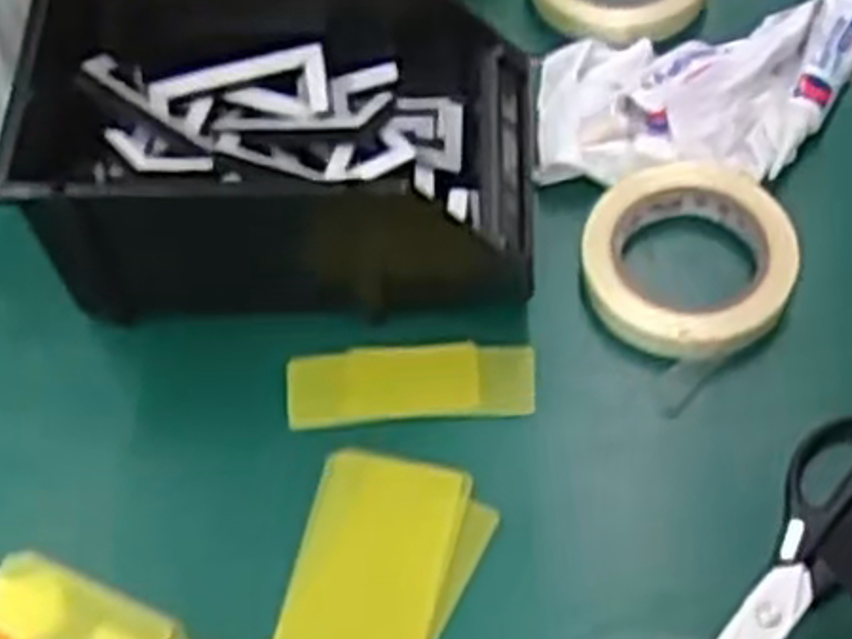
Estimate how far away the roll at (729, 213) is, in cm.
72.6
